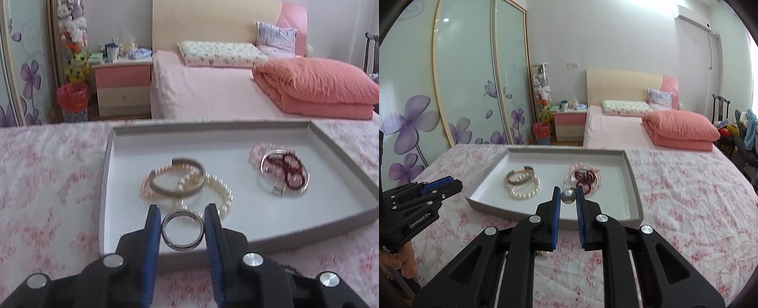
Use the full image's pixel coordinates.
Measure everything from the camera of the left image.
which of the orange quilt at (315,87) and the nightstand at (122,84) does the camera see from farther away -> The nightstand is the more distant one.
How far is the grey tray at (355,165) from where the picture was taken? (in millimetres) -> Its depth is about 302 mm.
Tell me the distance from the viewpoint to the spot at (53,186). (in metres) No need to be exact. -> Roughly 0.28 m.
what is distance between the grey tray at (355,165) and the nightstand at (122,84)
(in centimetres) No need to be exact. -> 183 cm
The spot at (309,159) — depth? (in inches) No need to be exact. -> 14 in, roughly.
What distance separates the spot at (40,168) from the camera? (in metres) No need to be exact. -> Roughly 0.31 m.
